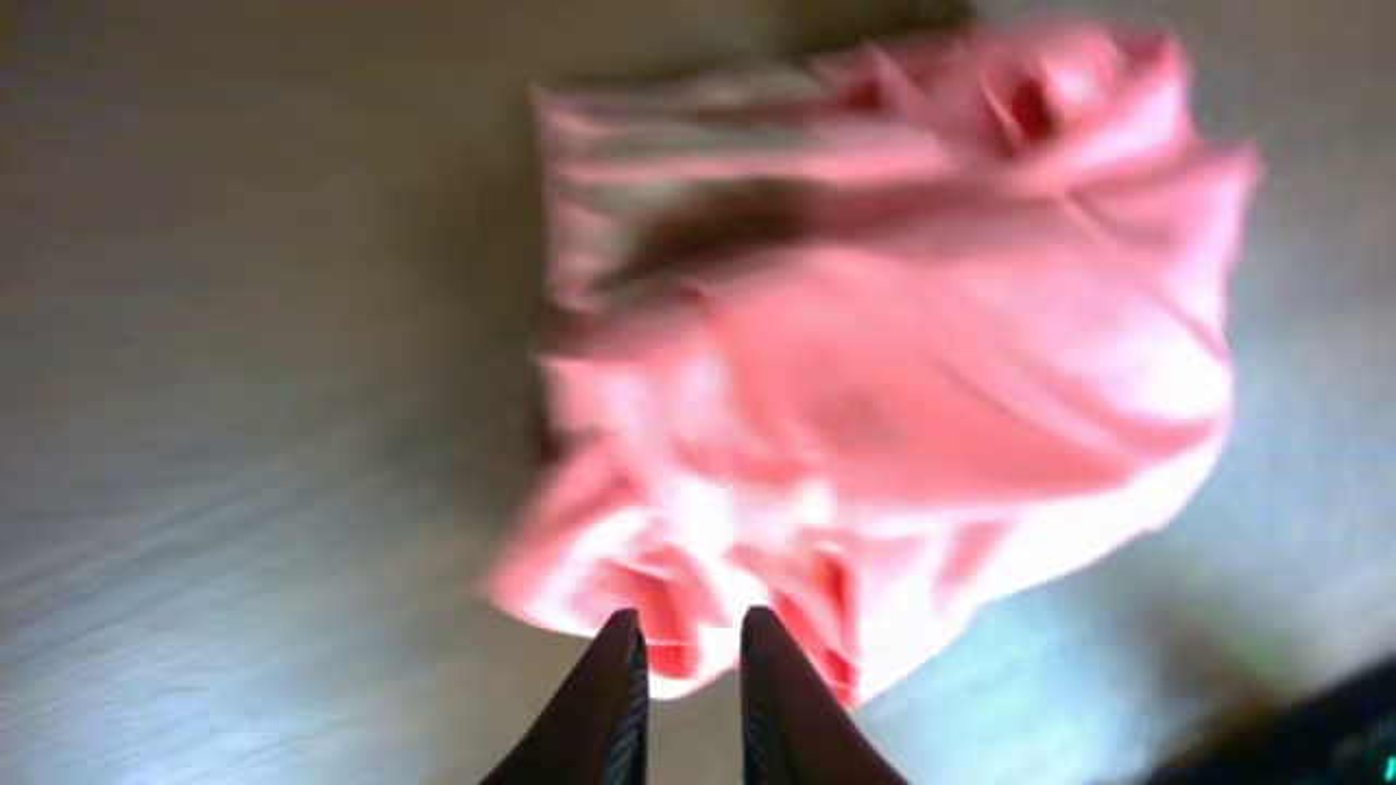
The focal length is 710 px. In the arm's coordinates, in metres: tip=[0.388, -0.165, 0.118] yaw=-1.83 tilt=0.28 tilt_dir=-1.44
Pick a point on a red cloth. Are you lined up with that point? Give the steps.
Red cloth: pixel (888, 360)
Where the gripper would land: (613, 429)
Error right in the image: about 0.062 m
Error up in the image: about 0.015 m
Image right, in the arm's axes = (cos(yaw), sin(yaw)) = (cos(-1.83), sin(-1.83)) = (-0.256, -0.967)
Image up, in the arm's axes = (-sin(yaw), cos(yaw)) = (0.967, -0.256)
Move = error right * image right + error up * image up = 0.062 * (-0.256, -0.967) + 0.015 * (0.967, -0.256) = (-0.001, -0.064) m
New position = tip + move = (0.388, -0.165) + (-0.001, -0.064) = (0.387, -0.229) m
Distance to move = sqrt((-0.001)^2 + (-0.064)^2) = 0.064 m
Lined up (within 0.02 m)? 0.064 >= 0.02, so no
